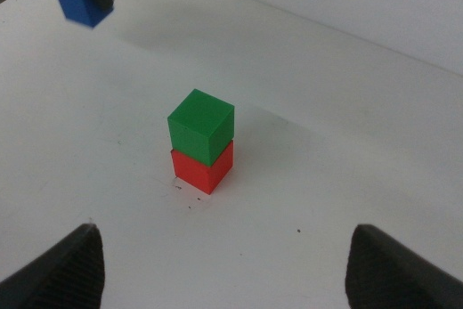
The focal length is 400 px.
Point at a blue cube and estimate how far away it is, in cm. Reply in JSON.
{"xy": [83, 11], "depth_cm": 57.7}
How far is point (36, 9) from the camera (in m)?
0.692
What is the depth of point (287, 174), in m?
0.484
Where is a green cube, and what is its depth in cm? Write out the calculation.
Location: (201, 118)
Opposite edges: (173, 112), (229, 140)
Size in pixels = sqrt((229 - 173)**2 + (140 - 112)**2) = 63 px
Physical size ~ 6.8 cm
Distance from the camera = focal length * physical size / size in pixels = 400 * 6.8 / 63 = 43.2 cm
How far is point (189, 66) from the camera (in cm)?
59.9
